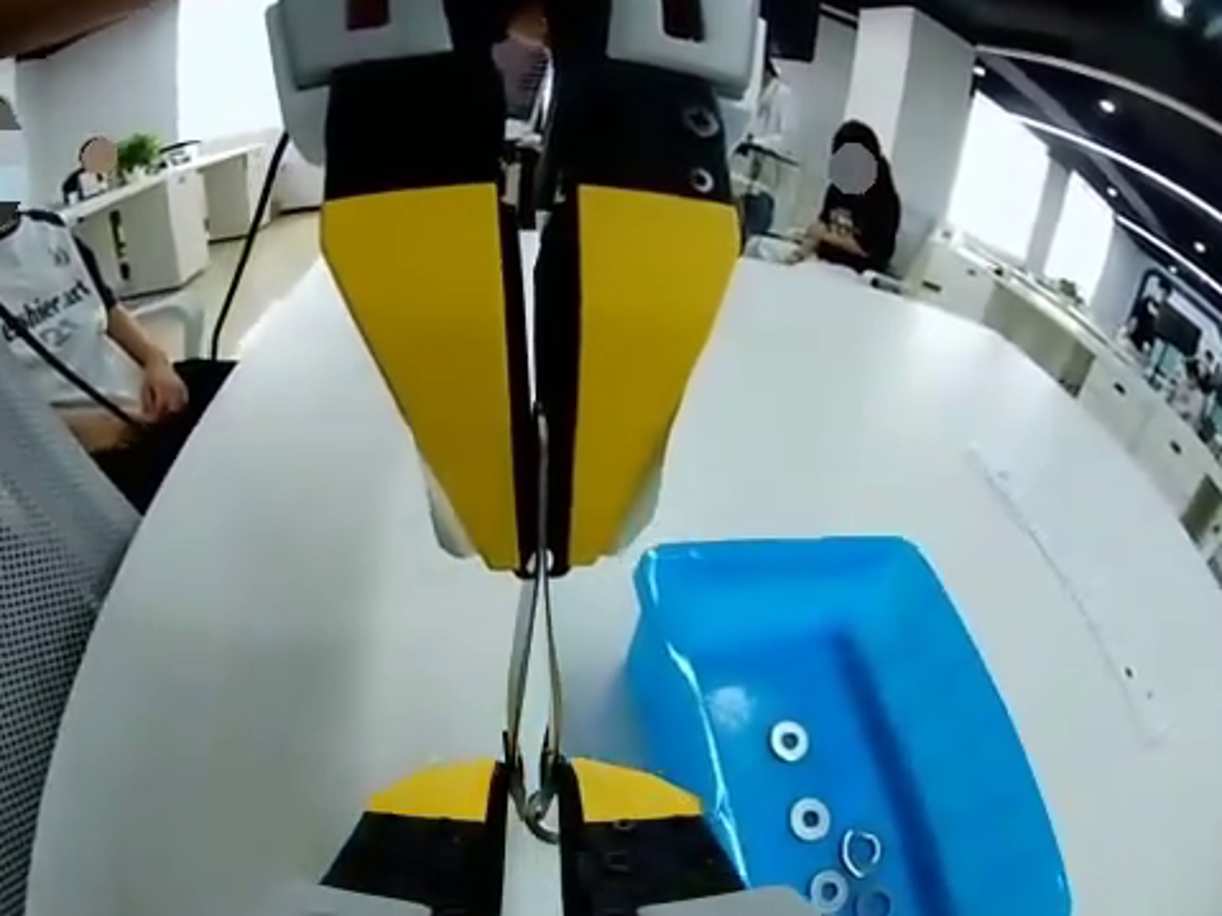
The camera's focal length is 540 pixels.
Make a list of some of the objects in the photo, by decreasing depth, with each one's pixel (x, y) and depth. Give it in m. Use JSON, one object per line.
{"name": "white cabinet", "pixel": [299, 184], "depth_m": 3.400}
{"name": "white cabinet", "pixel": [233, 184], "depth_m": 2.801}
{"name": "white cabinet", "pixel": [942, 276], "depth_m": 2.347}
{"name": "white cabinet", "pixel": [151, 236], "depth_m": 2.182}

